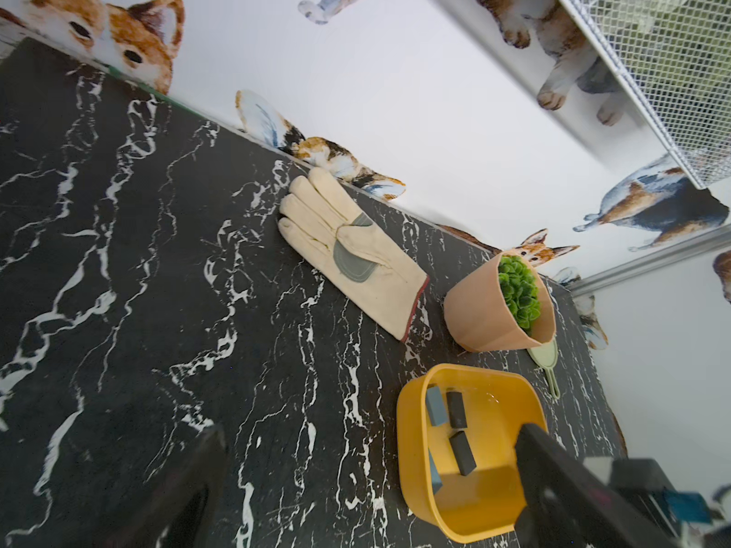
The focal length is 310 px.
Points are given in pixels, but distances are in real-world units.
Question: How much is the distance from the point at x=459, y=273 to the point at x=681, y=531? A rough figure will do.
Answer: roughly 42 cm

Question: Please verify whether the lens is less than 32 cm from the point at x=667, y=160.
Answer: no

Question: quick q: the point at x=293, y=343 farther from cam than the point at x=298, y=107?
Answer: no

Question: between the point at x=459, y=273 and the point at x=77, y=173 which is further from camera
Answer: the point at x=459, y=273

